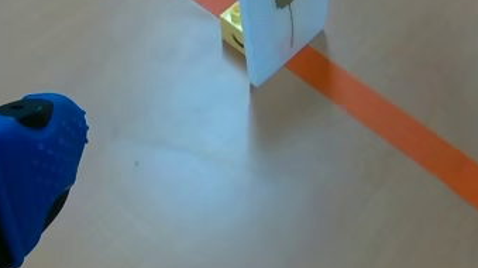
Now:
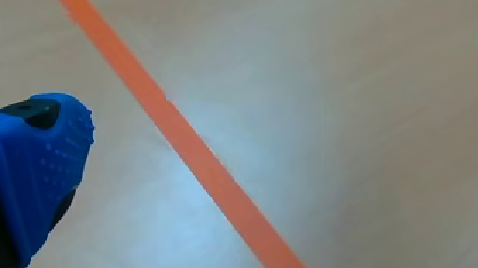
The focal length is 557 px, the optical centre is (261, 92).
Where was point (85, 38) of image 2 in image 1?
out of view
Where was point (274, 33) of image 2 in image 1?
out of view
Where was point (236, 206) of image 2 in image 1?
[303, 62]
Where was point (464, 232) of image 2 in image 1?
out of view
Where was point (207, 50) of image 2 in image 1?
out of view
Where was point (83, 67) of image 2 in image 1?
out of view
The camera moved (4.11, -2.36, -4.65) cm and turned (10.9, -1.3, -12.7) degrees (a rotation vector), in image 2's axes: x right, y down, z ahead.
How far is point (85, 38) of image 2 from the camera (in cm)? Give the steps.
Match in image 1: out of view, so can't triangulate
Estimated depth ~ 41.7 cm
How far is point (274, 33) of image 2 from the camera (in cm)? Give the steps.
Match in image 1: out of view, so can't triangulate
Estimated depth ~ 44.7 cm
